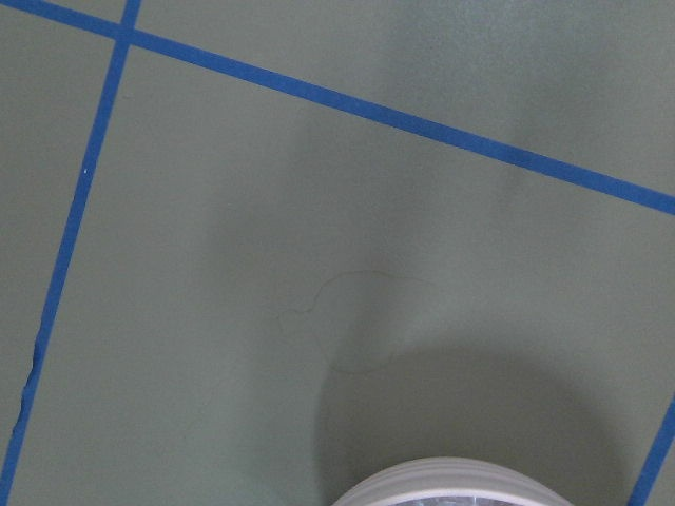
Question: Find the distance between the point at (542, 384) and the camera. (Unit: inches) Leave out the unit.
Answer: 11.9

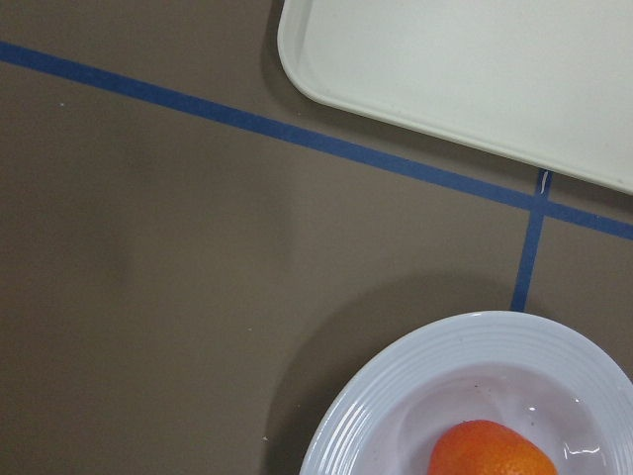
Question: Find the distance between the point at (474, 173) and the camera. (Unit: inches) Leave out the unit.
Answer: 11.4

